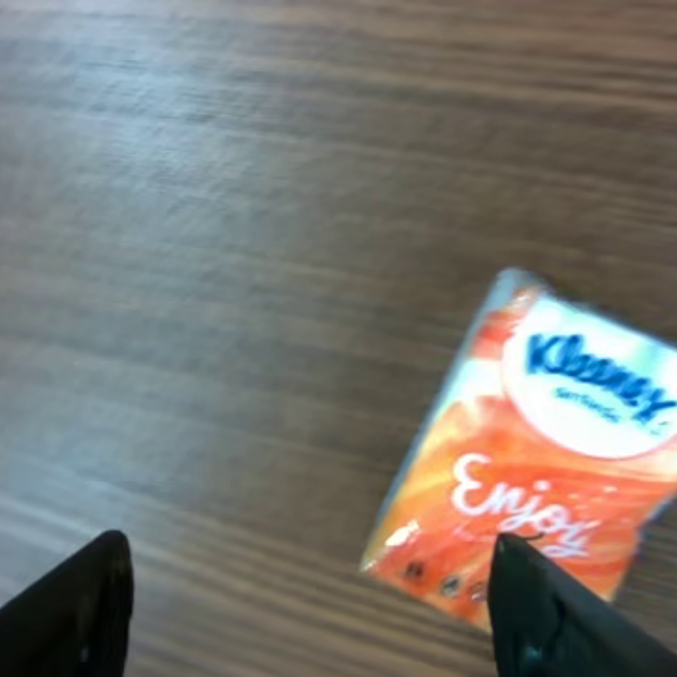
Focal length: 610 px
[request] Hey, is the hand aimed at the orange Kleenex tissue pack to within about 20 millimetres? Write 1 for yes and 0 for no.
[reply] 0
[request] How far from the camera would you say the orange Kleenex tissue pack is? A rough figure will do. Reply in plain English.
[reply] Roughly 118 millimetres.
